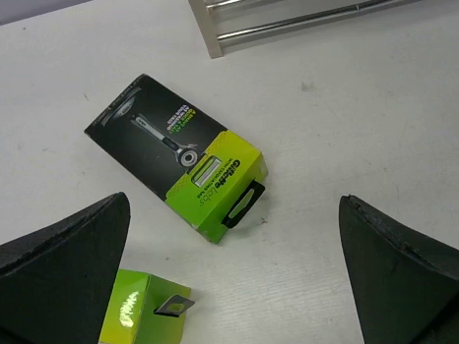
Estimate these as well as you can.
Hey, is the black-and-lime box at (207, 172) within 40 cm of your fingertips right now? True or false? true
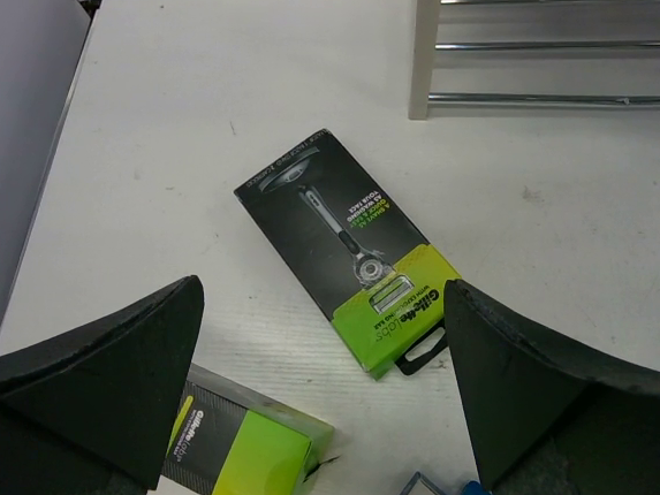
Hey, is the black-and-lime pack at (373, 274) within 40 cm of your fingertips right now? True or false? true
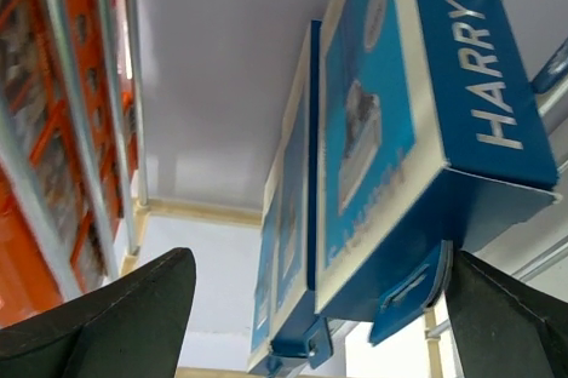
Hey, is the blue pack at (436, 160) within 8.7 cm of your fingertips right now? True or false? true
